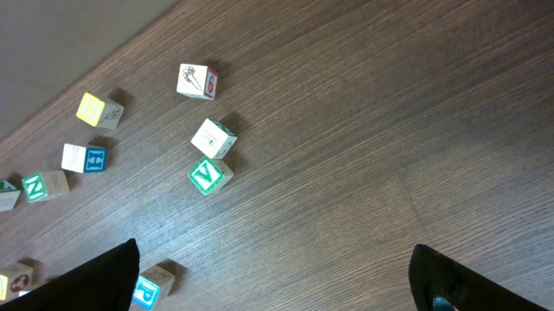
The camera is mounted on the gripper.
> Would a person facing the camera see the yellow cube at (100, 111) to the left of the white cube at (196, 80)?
no
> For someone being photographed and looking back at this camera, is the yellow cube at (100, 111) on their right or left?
right
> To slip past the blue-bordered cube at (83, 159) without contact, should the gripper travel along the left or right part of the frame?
right
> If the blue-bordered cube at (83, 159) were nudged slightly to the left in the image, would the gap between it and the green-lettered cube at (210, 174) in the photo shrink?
no
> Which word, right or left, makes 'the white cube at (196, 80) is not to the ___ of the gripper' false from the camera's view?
left
